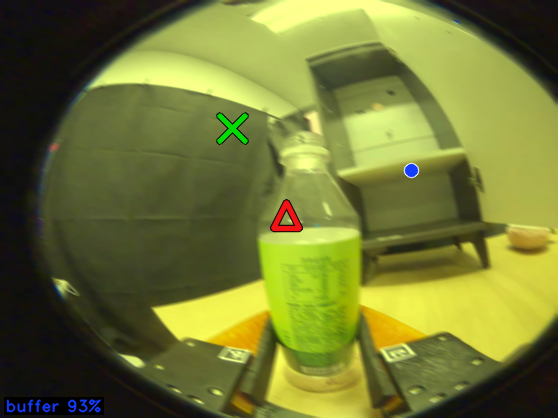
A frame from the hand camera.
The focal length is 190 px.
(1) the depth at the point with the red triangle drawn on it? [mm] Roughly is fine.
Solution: Around 95 millimeters.
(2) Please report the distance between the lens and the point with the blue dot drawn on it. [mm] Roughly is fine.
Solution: About 431 millimeters from the camera.
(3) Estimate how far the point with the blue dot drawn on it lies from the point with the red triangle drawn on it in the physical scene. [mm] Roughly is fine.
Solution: It's about 522 millimeters.
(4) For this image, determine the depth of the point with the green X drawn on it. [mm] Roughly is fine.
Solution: The camera is 1262 millimeters from the point with the green X drawn on it.
